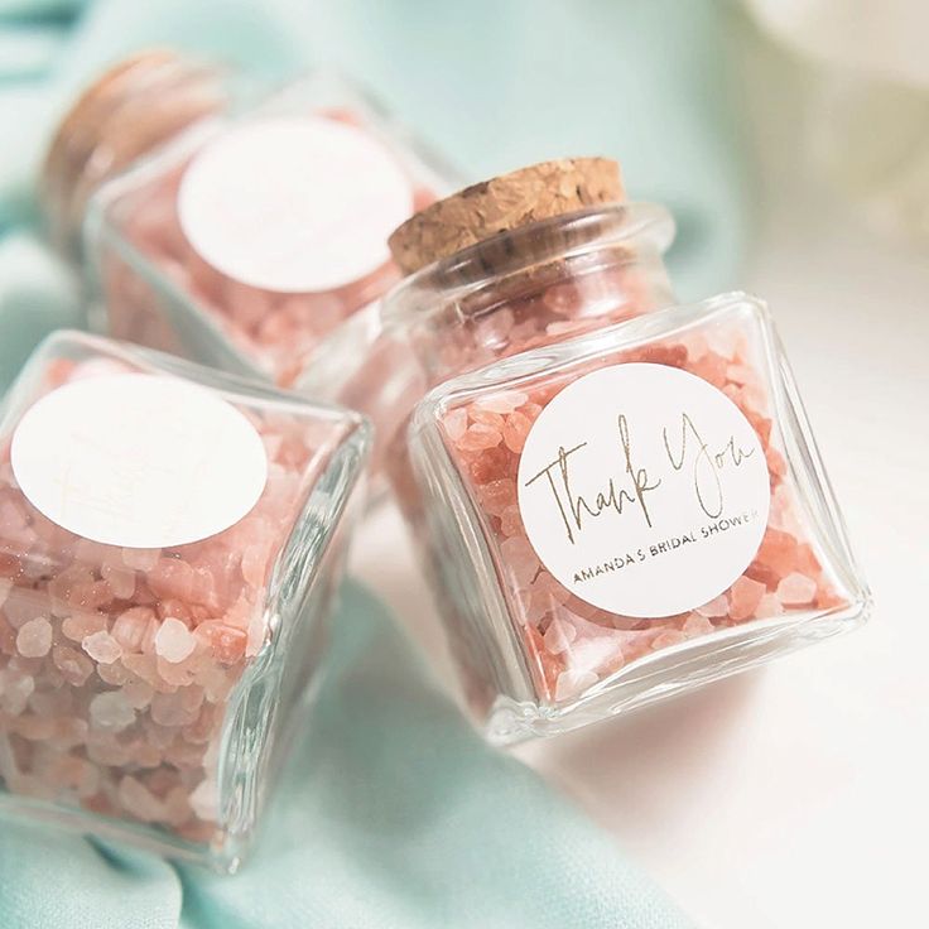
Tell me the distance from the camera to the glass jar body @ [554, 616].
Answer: 23.6 centimeters
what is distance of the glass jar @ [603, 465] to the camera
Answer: 23.9 centimeters
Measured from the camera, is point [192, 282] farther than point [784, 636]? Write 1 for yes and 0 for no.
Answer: 1
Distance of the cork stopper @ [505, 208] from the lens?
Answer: 24.4 centimeters
